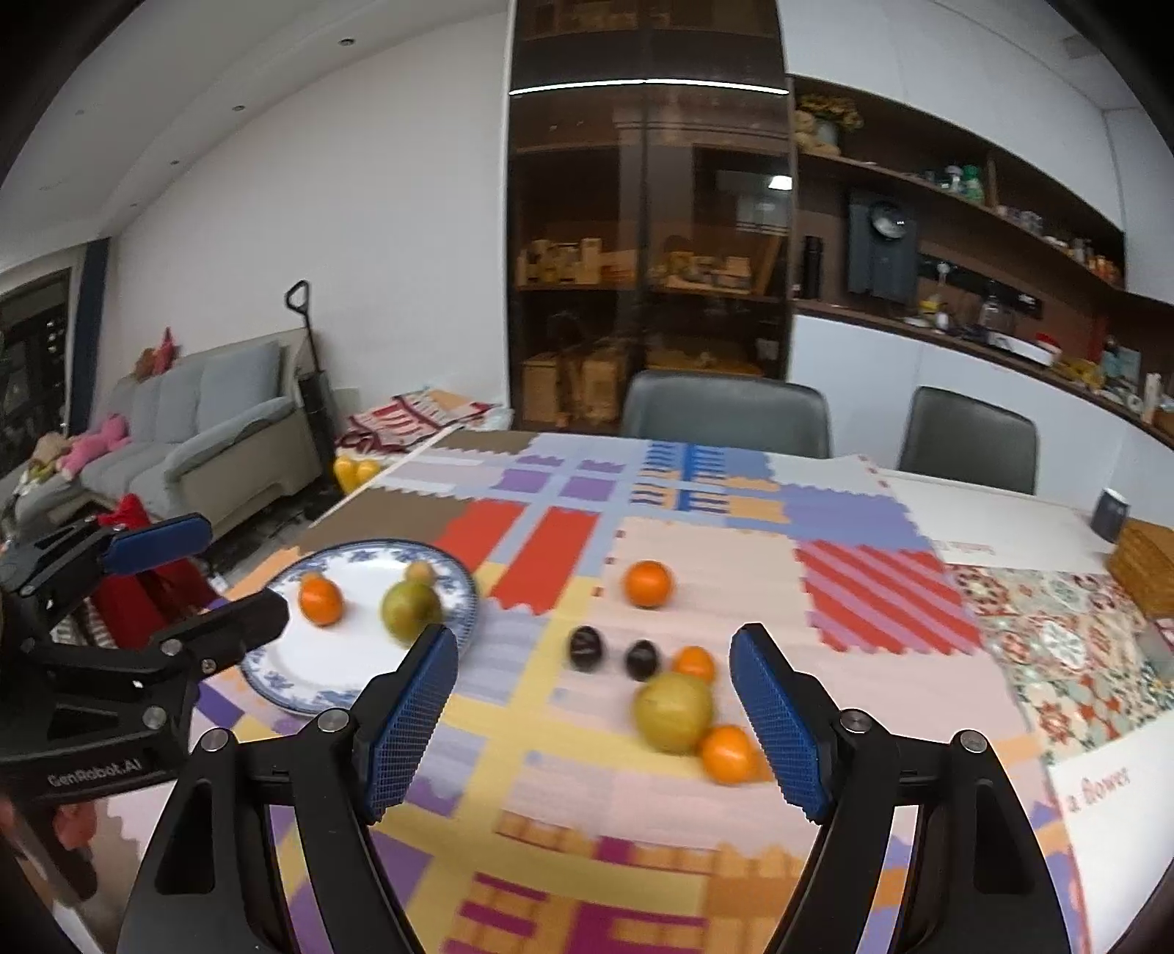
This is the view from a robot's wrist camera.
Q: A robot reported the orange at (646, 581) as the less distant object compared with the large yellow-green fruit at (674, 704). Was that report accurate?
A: No
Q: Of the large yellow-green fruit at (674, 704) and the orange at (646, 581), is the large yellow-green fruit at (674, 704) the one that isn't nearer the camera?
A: No
